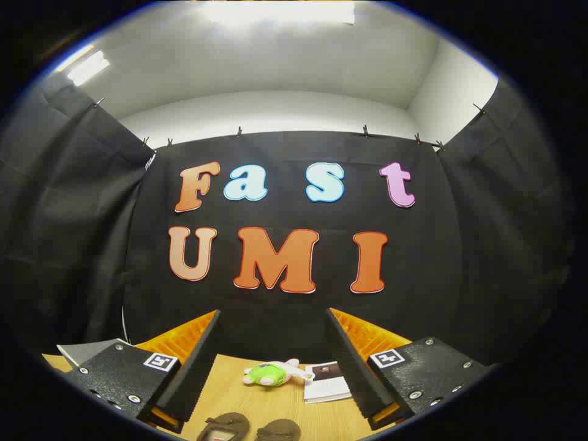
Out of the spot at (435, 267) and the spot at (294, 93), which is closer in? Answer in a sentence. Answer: Of the two, the spot at (435, 267) and the spot at (294, 93), the one nearest the camera is the spot at (435, 267).
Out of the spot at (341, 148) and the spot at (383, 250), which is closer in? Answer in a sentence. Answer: Of the two, the spot at (341, 148) and the spot at (383, 250), the one nearest the camera is the spot at (383, 250).
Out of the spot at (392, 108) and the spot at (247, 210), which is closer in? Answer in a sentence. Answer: Of the two, the spot at (392, 108) and the spot at (247, 210), the one nearest the camera is the spot at (247, 210).
